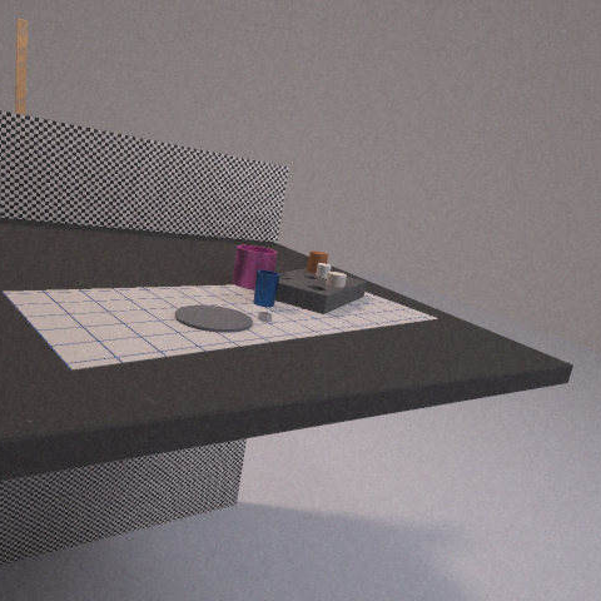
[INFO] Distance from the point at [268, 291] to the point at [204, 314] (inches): 5
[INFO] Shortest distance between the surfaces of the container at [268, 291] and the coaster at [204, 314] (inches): 2
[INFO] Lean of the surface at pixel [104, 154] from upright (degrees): 0
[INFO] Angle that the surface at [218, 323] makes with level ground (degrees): 1
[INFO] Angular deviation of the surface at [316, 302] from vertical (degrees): 0
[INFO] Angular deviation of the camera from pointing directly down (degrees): 76
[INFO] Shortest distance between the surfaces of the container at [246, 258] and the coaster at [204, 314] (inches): 6
